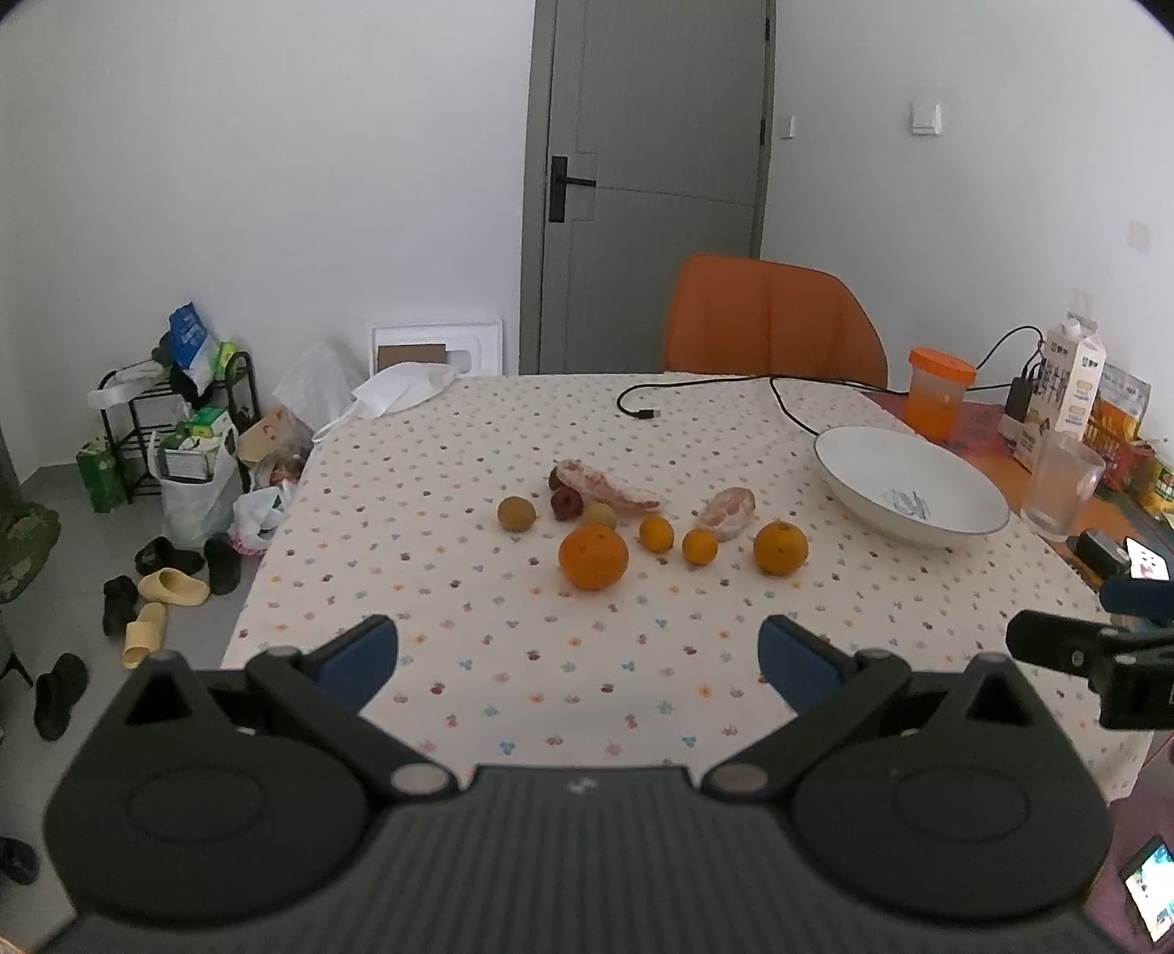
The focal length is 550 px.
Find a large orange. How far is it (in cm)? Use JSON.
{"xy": [593, 555], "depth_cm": 32.7}
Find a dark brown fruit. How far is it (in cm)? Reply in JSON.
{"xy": [564, 501], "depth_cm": 40.4}
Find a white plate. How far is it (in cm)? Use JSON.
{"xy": [899, 481], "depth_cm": 48.2}
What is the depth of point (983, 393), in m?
0.932
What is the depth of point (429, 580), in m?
0.338
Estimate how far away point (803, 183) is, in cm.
148.5
